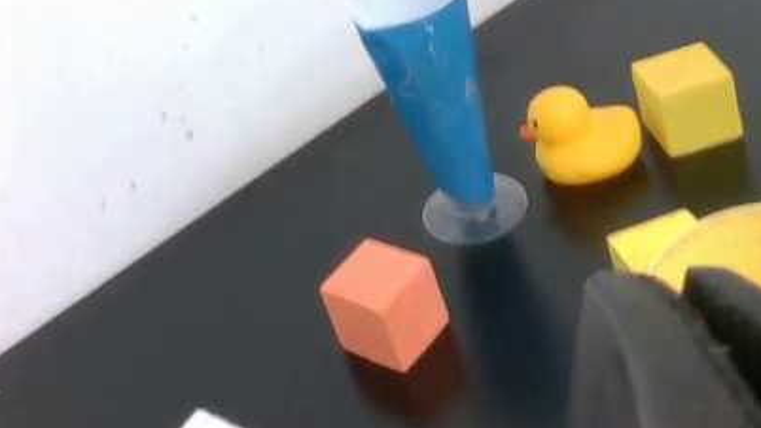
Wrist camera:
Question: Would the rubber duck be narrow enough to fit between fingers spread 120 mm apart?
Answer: yes

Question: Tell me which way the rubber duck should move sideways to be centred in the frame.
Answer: left

